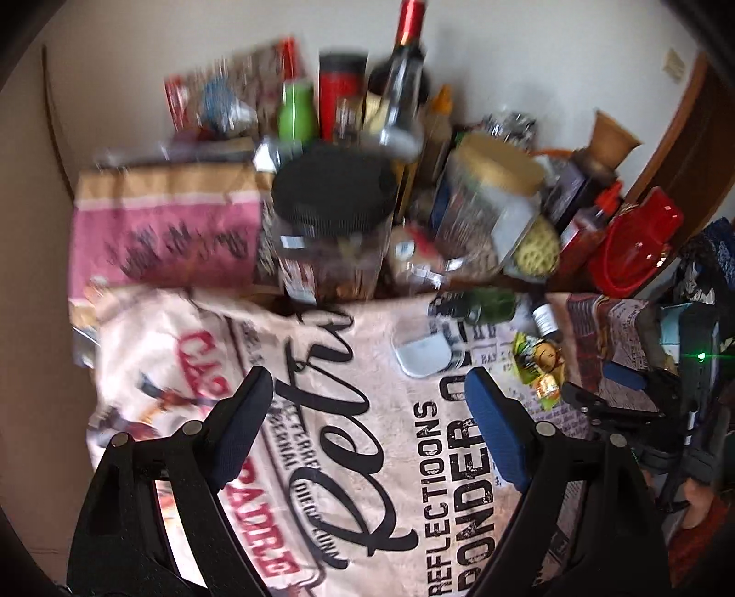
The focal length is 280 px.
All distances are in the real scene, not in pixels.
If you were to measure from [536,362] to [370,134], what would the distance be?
30.0cm

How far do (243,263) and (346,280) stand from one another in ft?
0.338

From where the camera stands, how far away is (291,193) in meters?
0.170

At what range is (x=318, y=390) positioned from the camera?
24.4 centimetres

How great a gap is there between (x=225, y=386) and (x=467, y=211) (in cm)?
27.7

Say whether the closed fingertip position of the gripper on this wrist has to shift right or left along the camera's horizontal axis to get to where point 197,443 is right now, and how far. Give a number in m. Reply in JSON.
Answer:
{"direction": "left", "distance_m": 0.061}

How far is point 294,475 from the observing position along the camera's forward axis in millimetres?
200

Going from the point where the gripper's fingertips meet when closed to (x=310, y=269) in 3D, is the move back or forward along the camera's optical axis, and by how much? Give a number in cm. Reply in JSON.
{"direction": "forward", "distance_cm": 7.6}

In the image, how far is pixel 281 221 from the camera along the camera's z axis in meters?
0.178

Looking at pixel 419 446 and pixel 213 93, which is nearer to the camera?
pixel 419 446

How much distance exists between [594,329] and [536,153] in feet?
1.182

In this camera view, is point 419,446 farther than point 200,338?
Yes

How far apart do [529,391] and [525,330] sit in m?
0.075

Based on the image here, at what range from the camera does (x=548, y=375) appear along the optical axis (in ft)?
0.822

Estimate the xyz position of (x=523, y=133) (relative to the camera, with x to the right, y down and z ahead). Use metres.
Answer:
(0.300, -0.310, 0.414)

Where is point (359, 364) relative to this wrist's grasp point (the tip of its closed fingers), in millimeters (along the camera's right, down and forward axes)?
(-8, 30, 129)

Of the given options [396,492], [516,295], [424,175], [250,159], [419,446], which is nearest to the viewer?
[396,492]

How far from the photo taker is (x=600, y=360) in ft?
0.933

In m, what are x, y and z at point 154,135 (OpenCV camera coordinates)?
(-0.422, -0.318, 0.369)

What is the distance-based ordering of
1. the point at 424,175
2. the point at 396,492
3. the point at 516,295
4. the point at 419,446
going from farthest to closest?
the point at 424,175 → the point at 516,295 → the point at 419,446 → the point at 396,492

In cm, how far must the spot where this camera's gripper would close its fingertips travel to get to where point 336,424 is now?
12.9

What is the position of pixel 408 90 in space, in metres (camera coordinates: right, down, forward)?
(0.039, -0.194, 0.213)

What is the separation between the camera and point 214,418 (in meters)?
0.092

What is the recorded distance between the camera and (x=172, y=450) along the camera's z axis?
0.070 m

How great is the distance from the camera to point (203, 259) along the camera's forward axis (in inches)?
9.52

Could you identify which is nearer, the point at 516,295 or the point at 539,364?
the point at 539,364

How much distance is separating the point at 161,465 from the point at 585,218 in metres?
0.463
